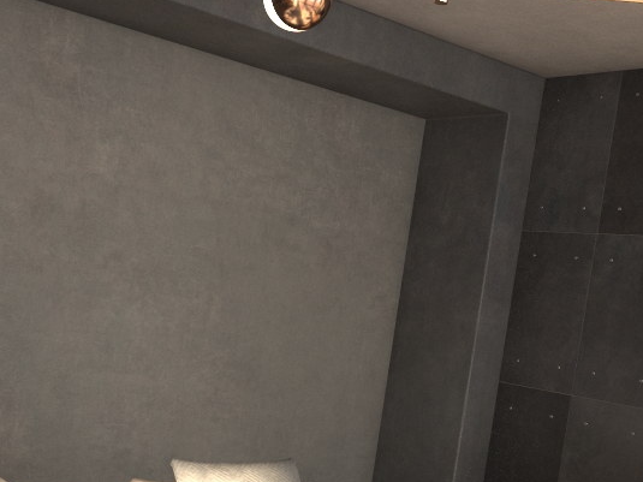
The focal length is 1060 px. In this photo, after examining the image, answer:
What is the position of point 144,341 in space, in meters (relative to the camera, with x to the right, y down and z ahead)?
(-1.05, 0.60, 6.24)

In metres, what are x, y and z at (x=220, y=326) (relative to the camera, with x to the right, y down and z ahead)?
(-0.63, 0.53, 6.59)

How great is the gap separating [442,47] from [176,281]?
2.16 metres

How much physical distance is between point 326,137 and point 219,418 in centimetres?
197

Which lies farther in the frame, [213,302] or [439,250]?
[439,250]

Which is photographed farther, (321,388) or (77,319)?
(321,388)

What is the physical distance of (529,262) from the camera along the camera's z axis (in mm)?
7159

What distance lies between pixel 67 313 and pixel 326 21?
2181 mm

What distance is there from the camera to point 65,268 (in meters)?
5.88

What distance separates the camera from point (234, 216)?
261 inches

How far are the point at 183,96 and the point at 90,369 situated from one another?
5.59ft

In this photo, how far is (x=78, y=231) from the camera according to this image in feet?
19.5

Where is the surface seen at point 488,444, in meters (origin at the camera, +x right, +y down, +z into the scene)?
(1.12, 1.37, 7.15)

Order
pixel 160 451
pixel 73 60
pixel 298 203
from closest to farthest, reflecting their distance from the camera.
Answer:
pixel 73 60 < pixel 160 451 < pixel 298 203

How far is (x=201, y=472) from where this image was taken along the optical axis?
137 inches

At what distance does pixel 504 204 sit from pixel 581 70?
953mm

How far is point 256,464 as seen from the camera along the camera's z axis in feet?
12.0

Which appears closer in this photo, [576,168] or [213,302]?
[213,302]

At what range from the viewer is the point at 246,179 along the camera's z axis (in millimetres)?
6680

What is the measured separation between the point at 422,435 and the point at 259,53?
2786mm

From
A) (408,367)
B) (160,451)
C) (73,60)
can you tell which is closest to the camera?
(73,60)

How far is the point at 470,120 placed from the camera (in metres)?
7.35

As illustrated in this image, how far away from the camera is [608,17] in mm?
5840
